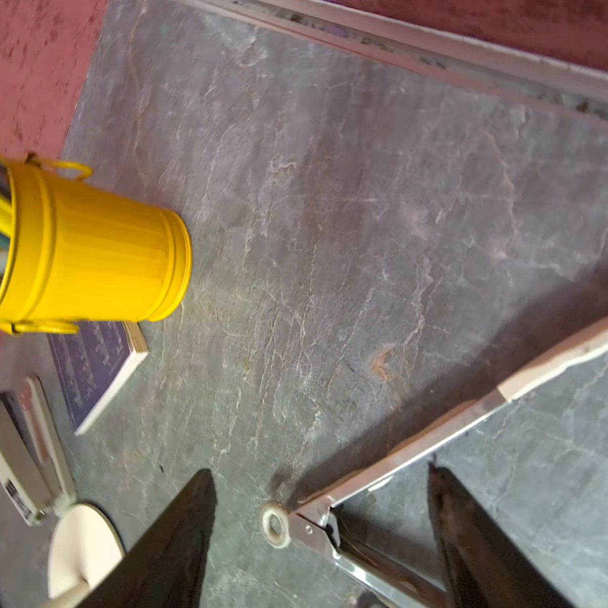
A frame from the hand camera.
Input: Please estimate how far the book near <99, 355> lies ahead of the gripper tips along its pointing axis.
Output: 19.7 centimetres
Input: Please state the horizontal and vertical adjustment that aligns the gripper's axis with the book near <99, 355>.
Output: 20.6 centimetres left, then 10.0 centimetres down
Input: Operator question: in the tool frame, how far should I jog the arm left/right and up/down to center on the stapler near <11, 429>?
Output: 31.2 centimetres left, then 17.8 centimetres down
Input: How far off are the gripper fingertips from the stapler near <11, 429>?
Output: 40.6 centimetres
